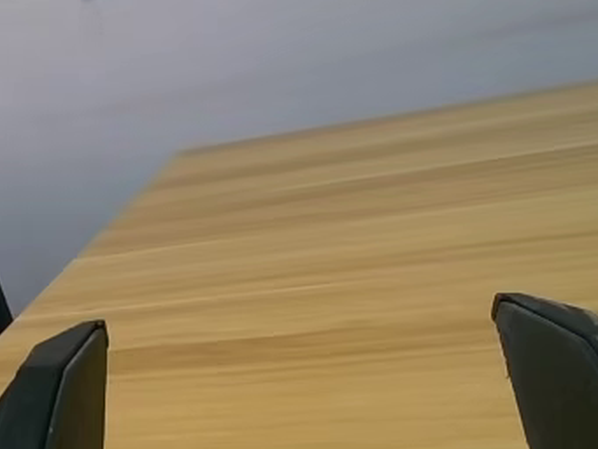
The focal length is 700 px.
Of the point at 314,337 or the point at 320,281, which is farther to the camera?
the point at 320,281

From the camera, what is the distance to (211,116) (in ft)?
3.741

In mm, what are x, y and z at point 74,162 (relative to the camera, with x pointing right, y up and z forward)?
(-398, 111, 1214)

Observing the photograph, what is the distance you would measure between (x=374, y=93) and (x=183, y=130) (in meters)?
0.312

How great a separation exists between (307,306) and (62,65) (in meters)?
0.886

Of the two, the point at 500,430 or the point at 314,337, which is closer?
the point at 500,430

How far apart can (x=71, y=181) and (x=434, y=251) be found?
0.928 m

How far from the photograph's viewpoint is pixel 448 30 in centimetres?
104.3

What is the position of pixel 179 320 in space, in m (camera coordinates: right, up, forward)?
(-0.074, -0.060, 0.425)

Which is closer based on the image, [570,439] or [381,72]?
[570,439]

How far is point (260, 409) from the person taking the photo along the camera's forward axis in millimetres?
318

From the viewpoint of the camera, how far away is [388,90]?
1085 mm

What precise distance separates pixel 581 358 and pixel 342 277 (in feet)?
1.135

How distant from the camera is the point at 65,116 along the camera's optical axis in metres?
1.181

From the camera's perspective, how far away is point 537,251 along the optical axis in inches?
16.93

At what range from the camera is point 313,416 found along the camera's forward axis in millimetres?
307

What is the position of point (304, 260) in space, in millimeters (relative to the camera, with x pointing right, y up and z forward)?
(3, -25, 481)

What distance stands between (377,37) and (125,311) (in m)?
0.725

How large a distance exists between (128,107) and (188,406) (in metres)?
0.902

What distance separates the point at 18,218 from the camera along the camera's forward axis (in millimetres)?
1278

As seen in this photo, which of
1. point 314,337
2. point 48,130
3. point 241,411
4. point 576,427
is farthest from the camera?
point 48,130

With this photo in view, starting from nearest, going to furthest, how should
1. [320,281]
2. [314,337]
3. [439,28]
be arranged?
1. [314,337]
2. [320,281]
3. [439,28]

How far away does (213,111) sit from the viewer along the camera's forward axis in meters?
1.135
